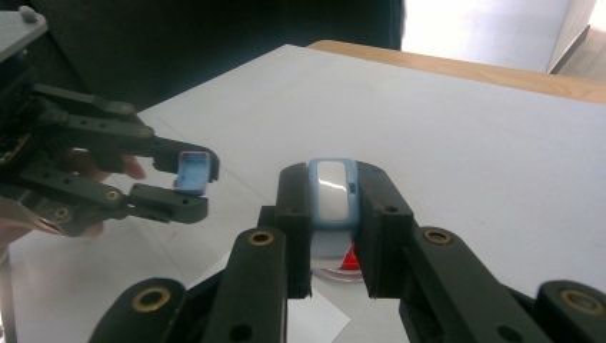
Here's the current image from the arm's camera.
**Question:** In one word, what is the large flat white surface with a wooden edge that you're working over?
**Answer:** Table

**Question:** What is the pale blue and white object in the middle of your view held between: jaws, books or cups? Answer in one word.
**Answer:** Jaws

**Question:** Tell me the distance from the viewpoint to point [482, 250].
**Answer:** Approx. 21.0 cm

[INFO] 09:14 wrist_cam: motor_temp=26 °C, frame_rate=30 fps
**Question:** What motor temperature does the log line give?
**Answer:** 26 °C

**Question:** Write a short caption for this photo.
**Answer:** Two grippers holding small blue objects

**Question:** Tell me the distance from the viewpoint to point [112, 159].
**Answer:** Approx. 20.6 cm

